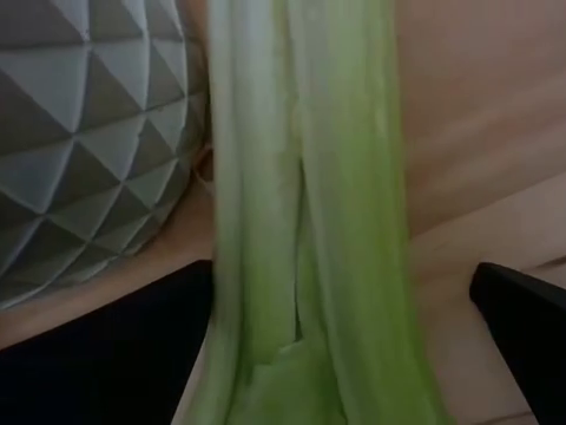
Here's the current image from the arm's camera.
### How far away from the viewer does point column 389, row 85 sit?
[1] 298 mm
[2] 89 mm
[3] 134 mm
[4] 200 mm
2

### How far away from the viewer does point column 238, row 253 sit?
[1] 200 mm
[2] 96 mm
[3] 875 mm
[4] 418 mm
2

### How far away from the viewer does point column 71, row 65 sit?
[1] 33 mm
[2] 48 mm
[3] 70 mm
3

### How far away from the viewer does point column 239, row 57 sit?
[1] 63 mm
[2] 129 mm
[3] 90 mm
3

### How far away from the viewer does point column 263, row 177 sit?
[1] 264 mm
[2] 186 mm
[3] 92 mm
[4] 131 mm
3

### How far away from the viewer does point column 375, row 122 sit?
[1] 87 mm
[2] 143 mm
[3] 53 mm
1

